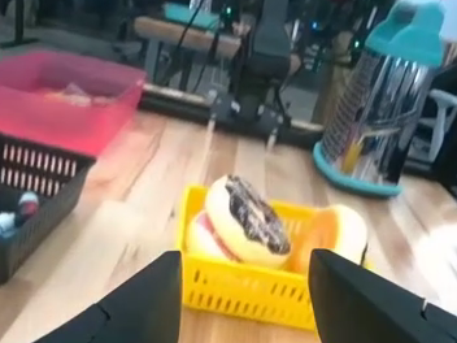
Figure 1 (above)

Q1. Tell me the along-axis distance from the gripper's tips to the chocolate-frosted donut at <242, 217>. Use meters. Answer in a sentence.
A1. I'd say 0.184 m.

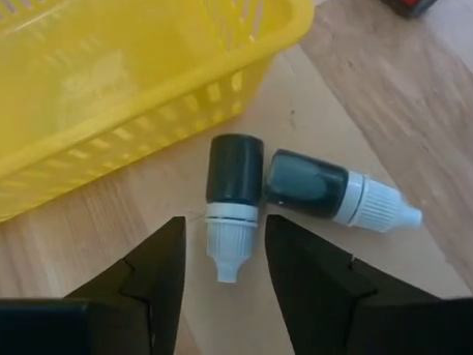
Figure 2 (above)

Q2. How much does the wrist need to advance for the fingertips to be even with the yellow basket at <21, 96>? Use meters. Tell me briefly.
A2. About 0.057 m along the axis.

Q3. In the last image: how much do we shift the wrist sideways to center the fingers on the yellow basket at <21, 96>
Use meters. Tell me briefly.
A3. Looks like 0.091 m left.

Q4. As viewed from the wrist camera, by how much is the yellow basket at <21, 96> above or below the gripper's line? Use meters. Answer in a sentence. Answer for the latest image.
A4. You need 0.036 m up.

